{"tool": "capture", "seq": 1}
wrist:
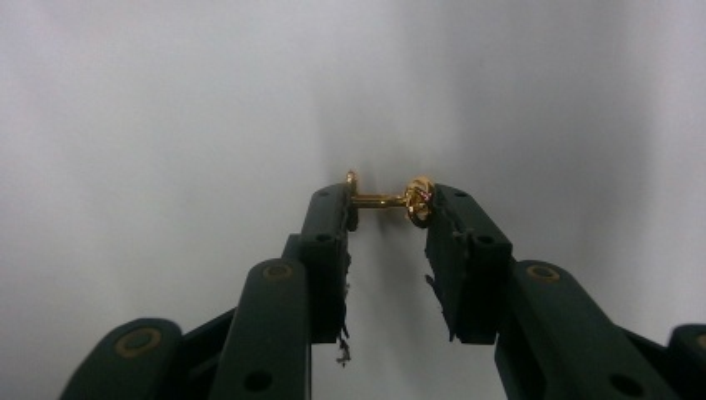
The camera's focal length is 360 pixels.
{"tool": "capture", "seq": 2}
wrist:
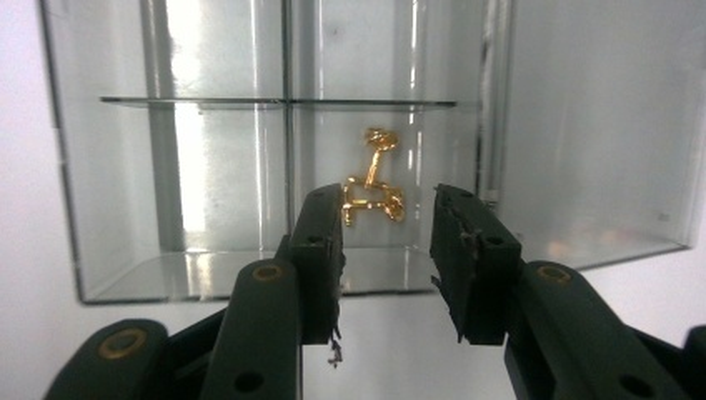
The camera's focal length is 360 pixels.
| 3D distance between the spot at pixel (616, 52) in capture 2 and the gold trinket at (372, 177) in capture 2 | 11.9 cm |
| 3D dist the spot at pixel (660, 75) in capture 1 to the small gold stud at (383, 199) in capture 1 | 8.9 cm |
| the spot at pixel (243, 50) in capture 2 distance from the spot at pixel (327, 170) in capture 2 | 5.7 cm |
